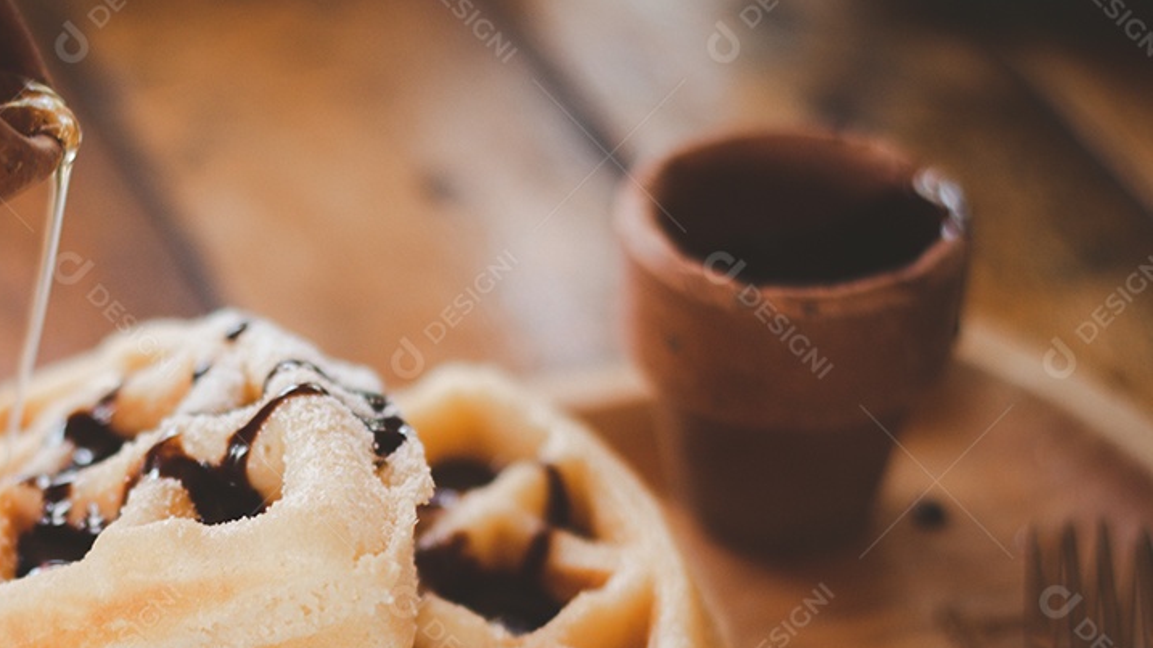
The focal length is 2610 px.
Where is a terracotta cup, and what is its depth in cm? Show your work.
Pixel: (787, 322)
Edges: (766, 550), (804, 131)
Span in pixels = √((804 - 766)² + (550 - 131)²) = 421 px
True span ≈ 6.0 cm
Distance from the camera = focal length × true span / span in pixels = 2610 × 6.0 / 421 = 37.2 cm
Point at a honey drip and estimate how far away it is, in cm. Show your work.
Pixel: (65, 129)
Edges: (16, 459), (50, 87)
Span in pixels = √((50 - 16)² + (459 - 87)²) = 374 px
True span ≈ 4.4 cm
Distance from the camera = focal length × true span / span in pixels = 2610 × 4.4 / 374 = 30.7 cm
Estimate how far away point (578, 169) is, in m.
0.501
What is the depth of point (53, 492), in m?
0.331
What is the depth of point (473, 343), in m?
0.448
